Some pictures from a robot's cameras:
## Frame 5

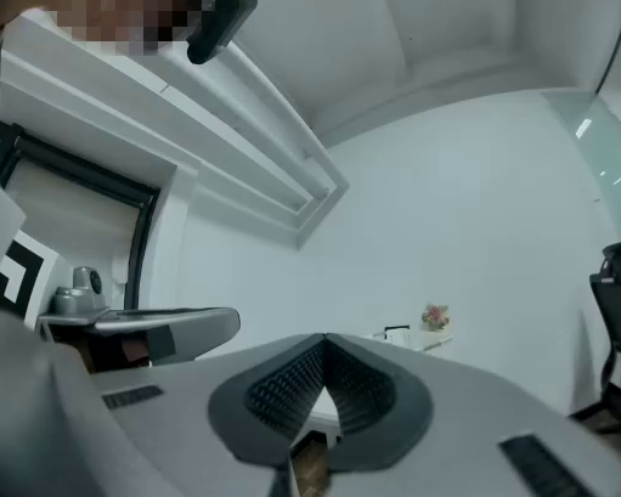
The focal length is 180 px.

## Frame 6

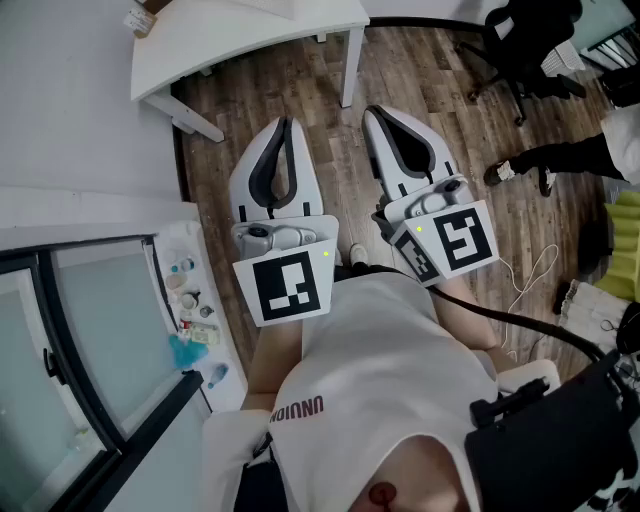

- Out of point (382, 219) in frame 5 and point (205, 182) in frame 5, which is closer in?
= point (205, 182) in frame 5
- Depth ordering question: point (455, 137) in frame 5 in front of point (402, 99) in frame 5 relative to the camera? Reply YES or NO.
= YES.
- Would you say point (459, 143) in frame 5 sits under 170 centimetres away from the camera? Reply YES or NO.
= YES.
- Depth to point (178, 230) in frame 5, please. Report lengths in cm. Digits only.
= 64.8
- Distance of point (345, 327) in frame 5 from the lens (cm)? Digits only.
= 108.8
